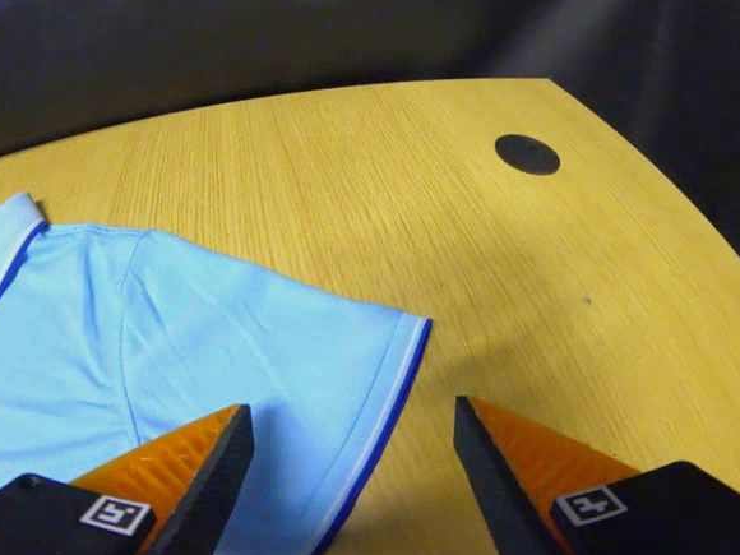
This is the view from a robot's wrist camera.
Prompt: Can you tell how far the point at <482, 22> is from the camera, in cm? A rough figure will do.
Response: 34

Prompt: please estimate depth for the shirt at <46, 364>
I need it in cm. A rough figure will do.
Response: 15

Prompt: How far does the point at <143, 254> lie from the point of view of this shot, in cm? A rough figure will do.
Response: 20

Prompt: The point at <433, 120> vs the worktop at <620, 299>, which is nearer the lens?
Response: worktop at <620, 299>

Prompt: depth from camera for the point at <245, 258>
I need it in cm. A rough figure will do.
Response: 21

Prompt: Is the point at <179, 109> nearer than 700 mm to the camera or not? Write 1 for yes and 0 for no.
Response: 1

